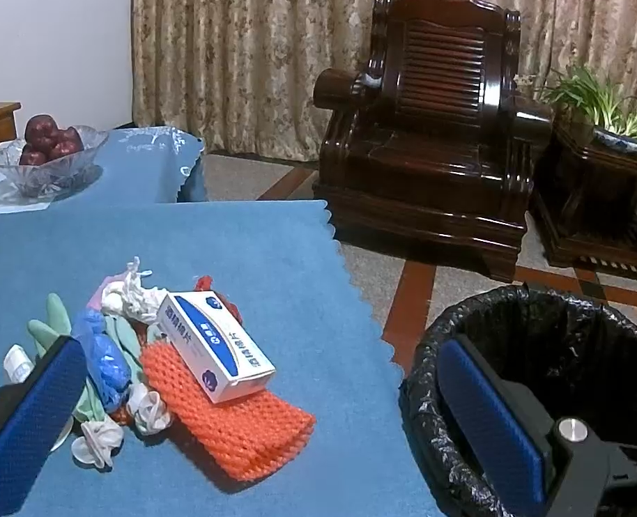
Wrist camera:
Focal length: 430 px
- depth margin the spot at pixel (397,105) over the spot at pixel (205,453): 1.53 m
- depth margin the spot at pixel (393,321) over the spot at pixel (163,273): 0.73 m
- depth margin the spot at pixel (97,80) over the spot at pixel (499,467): 2.05 m
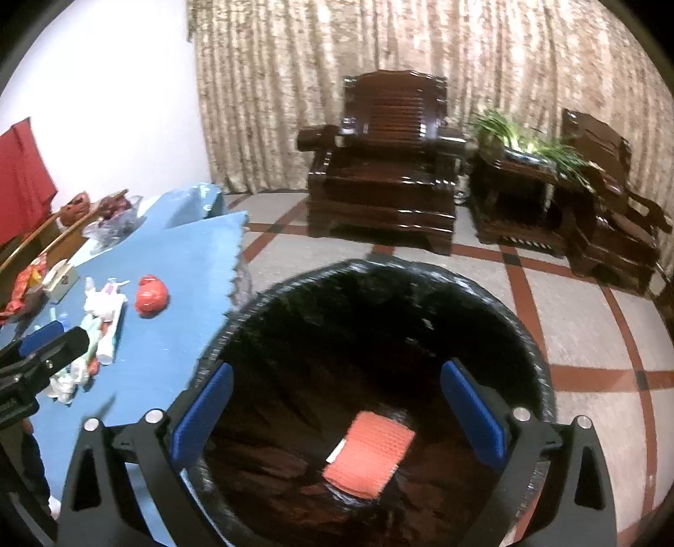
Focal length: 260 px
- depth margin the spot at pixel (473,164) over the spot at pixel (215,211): 0.46 m
